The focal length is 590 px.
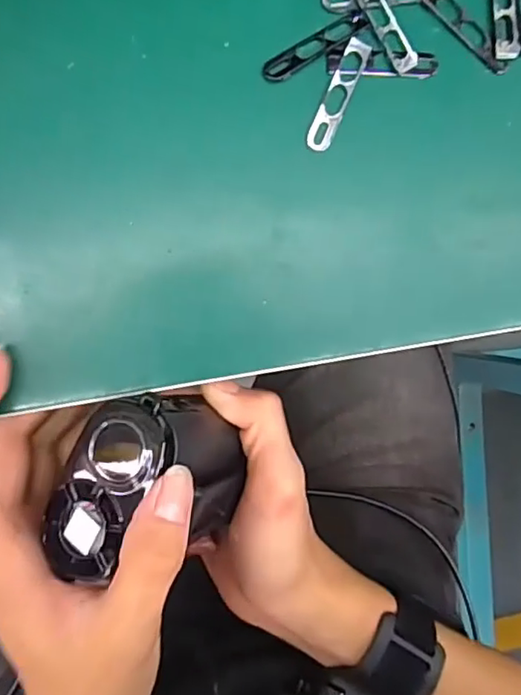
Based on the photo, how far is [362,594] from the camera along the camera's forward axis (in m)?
0.272

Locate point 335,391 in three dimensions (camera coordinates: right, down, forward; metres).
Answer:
(0.053, 0.031, 0.418)

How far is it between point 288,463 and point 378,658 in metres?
0.099

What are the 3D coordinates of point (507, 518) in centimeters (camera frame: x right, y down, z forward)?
(44.3, 30.7, 106.3)

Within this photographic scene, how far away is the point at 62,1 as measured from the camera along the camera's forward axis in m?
0.209

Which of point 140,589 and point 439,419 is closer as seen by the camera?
point 140,589

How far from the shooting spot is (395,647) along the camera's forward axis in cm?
26.3

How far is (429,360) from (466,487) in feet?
1.947

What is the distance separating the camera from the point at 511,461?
103.5cm

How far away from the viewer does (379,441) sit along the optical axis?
1.335ft

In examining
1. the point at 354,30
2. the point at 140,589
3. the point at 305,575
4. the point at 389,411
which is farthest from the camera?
the point at 389,411

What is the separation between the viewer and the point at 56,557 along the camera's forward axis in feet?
0.710

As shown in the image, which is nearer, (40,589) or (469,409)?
(40,589)

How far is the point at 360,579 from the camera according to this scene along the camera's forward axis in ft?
0.909

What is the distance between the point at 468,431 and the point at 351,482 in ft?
1.921

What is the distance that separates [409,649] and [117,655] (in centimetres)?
13.8

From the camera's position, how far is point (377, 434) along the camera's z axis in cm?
40.8

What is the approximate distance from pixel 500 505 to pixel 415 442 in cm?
76.4

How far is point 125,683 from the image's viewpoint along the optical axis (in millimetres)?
198

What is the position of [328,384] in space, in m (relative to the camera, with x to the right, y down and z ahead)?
(0.049, 0.027, 0.420)

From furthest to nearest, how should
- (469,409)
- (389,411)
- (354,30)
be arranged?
(469,409)
(389,411)
(354,30)

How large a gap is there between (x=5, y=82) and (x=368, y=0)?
139 mm
